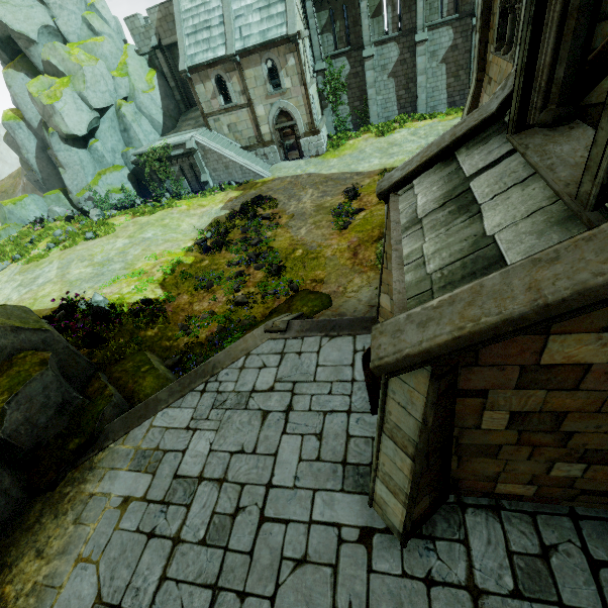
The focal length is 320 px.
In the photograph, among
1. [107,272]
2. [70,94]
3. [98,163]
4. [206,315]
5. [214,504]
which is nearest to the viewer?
[214,504]

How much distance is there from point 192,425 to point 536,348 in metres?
7.55

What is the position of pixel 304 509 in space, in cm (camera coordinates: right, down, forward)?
(1, 386, 598)

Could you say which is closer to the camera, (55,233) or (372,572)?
(372,572)

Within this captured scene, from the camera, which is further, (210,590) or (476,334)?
(210,590)

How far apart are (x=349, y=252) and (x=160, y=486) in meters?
10.8

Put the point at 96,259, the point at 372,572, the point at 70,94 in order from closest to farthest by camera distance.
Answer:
the point at 372,572
the point at 96,259
the point at 70,94

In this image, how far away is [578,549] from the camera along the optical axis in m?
4.67

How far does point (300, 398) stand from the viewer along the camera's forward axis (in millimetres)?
7859

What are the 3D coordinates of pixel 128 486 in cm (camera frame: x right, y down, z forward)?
(-396, 412, 722)

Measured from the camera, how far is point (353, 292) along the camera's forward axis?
11960 millimetres

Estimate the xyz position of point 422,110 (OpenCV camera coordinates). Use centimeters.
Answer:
(937, -1523, 2583)

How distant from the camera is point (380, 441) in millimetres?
4616

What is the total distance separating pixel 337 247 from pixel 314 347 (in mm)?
6962

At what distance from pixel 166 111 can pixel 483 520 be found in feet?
109

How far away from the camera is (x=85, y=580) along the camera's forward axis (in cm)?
599

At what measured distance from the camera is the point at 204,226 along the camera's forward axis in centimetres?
2098

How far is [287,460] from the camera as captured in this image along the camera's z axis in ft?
22.2

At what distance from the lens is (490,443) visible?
167 inches

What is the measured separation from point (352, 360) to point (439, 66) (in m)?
26.5

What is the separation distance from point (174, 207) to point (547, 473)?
2444 cm

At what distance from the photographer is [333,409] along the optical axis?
740 cm
